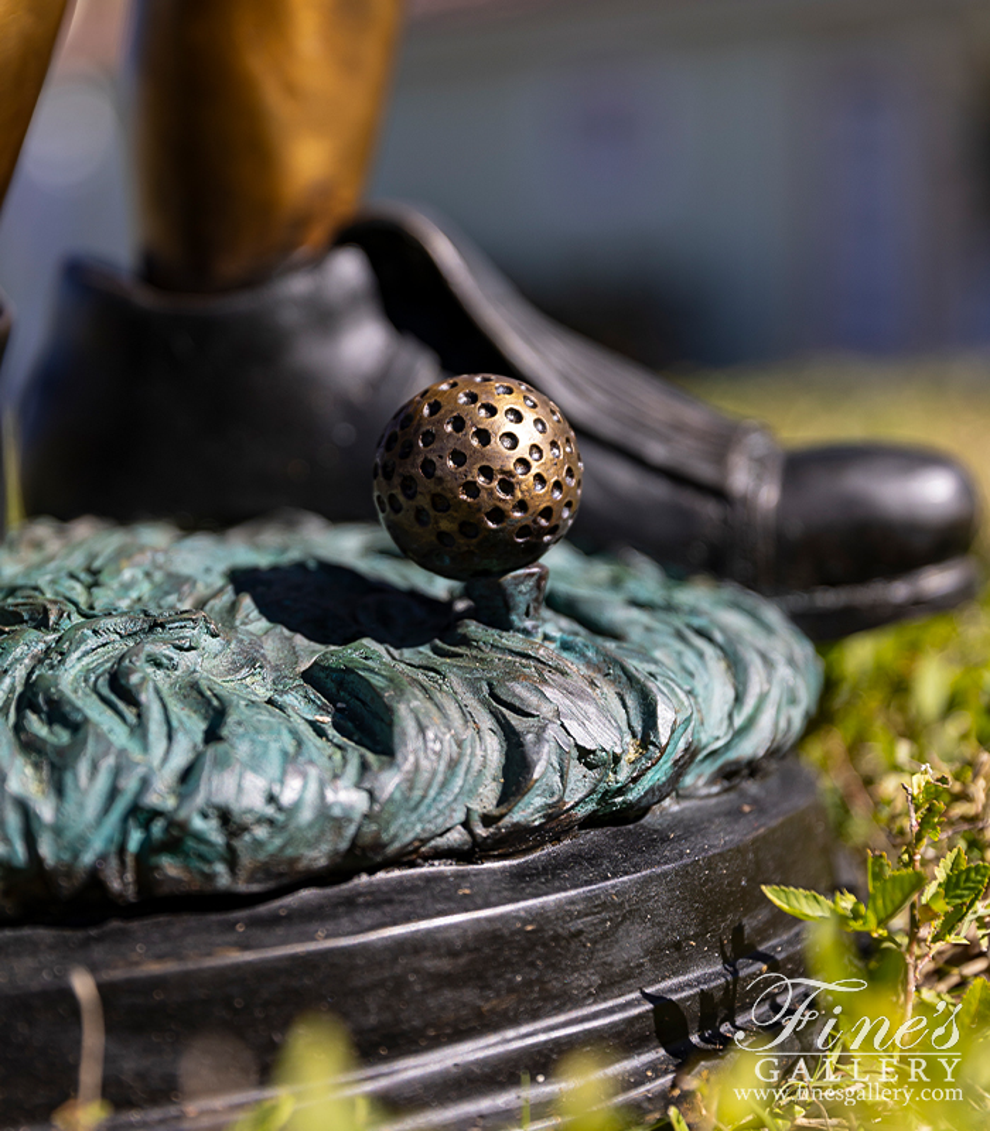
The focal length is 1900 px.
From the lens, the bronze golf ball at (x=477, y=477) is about 39 cm away.
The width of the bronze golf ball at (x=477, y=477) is 4 cm.
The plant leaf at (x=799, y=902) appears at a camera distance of 38 cm.
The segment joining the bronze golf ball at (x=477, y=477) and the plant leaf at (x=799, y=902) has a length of 11 cm.
